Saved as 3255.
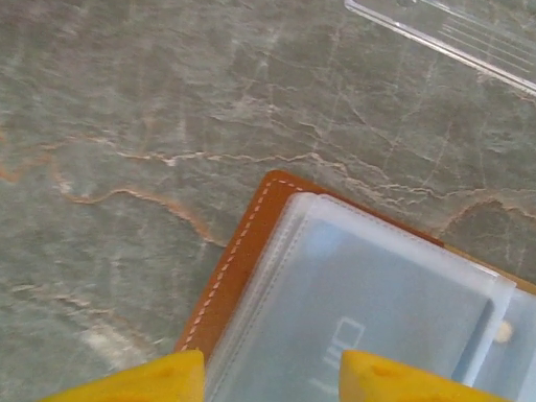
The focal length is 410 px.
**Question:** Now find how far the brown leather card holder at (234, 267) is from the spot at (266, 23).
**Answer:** Roughly 0.089 m.

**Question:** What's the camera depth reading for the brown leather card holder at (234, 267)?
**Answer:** Close to 0.129 m.

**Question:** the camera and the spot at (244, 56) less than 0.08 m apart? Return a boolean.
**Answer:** False

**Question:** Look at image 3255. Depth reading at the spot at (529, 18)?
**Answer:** The spot at (529, 18) sits about 0.134 m away.

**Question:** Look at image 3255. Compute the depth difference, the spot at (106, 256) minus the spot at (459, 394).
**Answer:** The spot at (106, 256) sits 0.070 m further back.

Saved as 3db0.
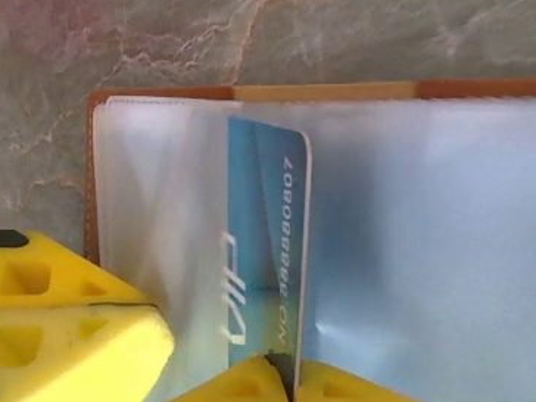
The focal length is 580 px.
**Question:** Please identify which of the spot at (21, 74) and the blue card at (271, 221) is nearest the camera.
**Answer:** The blue card at (271, 221) is nearer the lens.

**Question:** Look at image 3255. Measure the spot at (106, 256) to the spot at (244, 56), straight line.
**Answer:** Somewhere around 0.085 m.

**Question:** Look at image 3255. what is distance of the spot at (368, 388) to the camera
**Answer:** I'd say 0.071 m.

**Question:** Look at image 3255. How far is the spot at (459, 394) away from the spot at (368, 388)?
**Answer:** Approximately 0.015 m.

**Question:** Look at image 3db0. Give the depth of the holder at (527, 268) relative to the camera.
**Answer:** It's 0.084 m away.

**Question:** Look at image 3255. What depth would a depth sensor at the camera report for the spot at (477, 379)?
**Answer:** 0.107 m or so.

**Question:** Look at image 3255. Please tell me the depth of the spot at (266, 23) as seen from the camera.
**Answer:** The camera is 0.150 m from the spot at (266, 23).

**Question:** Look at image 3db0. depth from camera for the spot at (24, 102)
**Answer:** 0.203 m, roughly.

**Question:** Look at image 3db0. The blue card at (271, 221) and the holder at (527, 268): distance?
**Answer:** It comes to 0.039 m.

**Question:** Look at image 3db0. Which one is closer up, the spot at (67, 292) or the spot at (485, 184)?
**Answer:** the spot at (485, 184)

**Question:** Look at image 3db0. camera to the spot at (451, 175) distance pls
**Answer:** That's 0.091 m.

